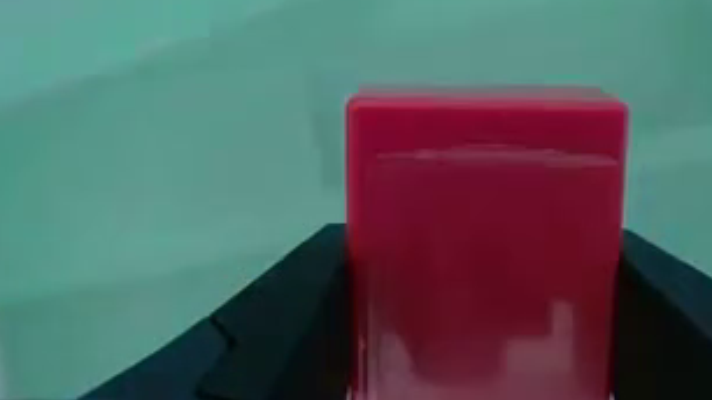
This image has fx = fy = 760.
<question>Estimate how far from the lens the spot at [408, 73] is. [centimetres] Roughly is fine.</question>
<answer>22</answer>
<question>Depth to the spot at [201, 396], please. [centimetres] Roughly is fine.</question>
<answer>6</answer>
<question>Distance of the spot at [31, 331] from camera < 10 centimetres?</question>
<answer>no</answer>
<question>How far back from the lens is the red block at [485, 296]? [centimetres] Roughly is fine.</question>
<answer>9</answer>
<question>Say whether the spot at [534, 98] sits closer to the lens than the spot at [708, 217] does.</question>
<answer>yes</answer>
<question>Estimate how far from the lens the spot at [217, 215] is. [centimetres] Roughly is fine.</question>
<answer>22</answer>
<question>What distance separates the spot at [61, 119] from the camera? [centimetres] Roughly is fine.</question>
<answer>22</answer>
